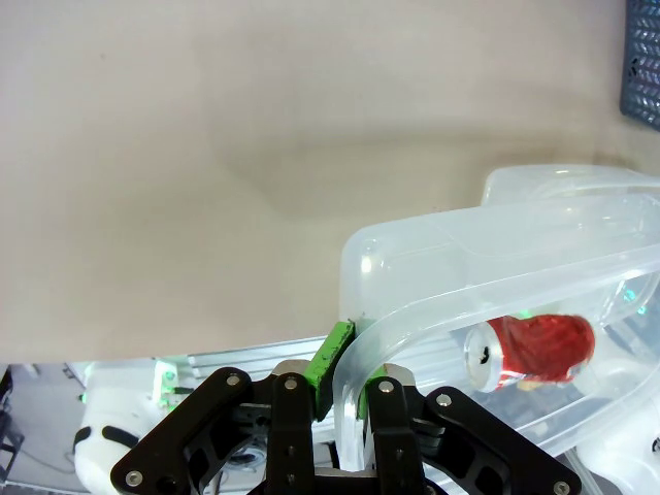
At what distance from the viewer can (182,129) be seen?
291mm

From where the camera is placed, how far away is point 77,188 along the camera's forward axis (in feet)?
0.96

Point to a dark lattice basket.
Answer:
[641,62]

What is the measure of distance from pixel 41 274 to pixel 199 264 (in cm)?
19.1

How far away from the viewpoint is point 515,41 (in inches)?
11.73

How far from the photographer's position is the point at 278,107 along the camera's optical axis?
299mm

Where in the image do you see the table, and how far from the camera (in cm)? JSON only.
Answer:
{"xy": [207, 124], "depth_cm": 29.4}

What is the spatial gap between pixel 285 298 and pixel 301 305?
2.2cm

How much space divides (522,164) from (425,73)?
0.16 meters

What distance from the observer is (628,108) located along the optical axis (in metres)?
0.34

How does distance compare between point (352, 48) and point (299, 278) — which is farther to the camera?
point (299, 278)

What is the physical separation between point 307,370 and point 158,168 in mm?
262

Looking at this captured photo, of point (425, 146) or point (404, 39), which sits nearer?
point (404, 39)

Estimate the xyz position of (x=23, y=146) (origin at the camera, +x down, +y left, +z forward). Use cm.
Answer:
(-10.1, 29.1, 25.9)

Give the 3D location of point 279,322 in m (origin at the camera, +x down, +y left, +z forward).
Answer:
(0.079, 0.057, 0.417)

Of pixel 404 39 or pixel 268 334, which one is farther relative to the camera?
pixel 268 334

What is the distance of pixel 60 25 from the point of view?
21.6cm

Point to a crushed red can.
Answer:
(531, 350)

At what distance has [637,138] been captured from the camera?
0.38 metres

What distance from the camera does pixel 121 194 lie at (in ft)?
1.01
